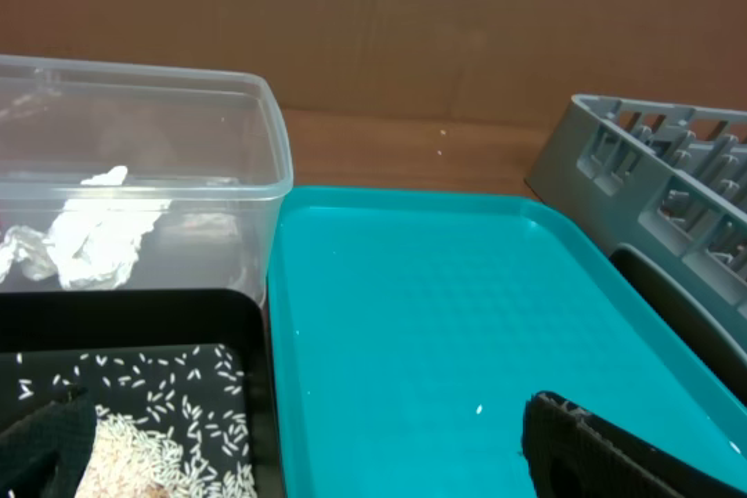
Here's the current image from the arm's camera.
1. Give me the fingertip distance to the white tissue. Answer in a sentence.
The Euclidean distance from the gripper fingertips to the white tissue is 20.8cm.
2. Give me the fingertip distance to the black tray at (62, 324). Answer in a sentence.
The Euclidean distance from the gripper fingertips to the black tray is 21.5cm.
